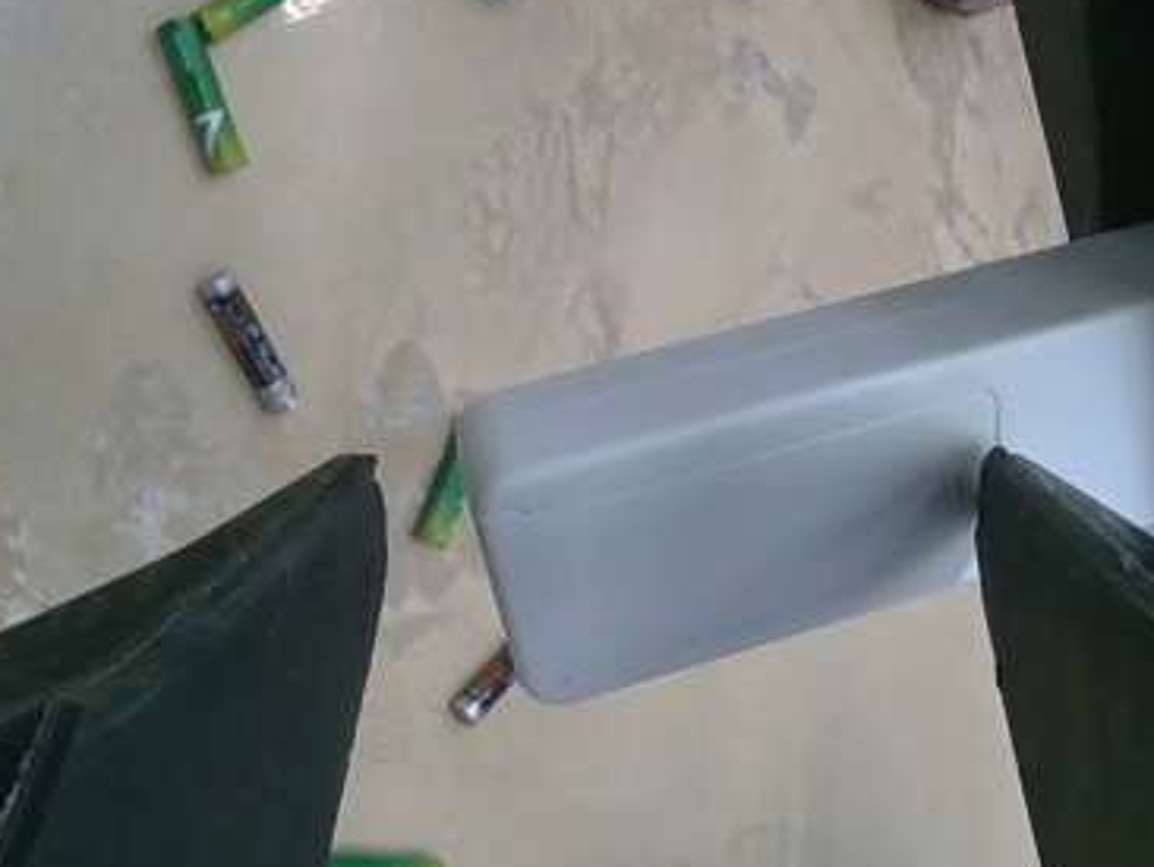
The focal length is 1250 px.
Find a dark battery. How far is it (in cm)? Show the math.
Position in the image: (241, 326)
Edges: (211, 275), (290, 412)
Size in the image = sqrt((290 - 211)^2 + (412 - 275)^2) = 158 px
Real size: about 4.4 cm
Distance from the camera = focal length * real size / size in the image = 1250 * 4.4 / 158 = 34.8 cm
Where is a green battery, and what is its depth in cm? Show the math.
Position in the image: (184, 55)
Edges: (175, 21), (228, 173)
Size in the image = sqrt((228 - 175)^2 + (173 - 21)^2) = 161 px
Real size: about 4.2 cm
Distance from the camera = focal length * real size / size in the image = 1250 * 4.2 / 161 = 32.6 cm
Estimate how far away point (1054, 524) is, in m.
0.116
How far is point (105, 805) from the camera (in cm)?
7.7
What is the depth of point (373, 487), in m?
0.142
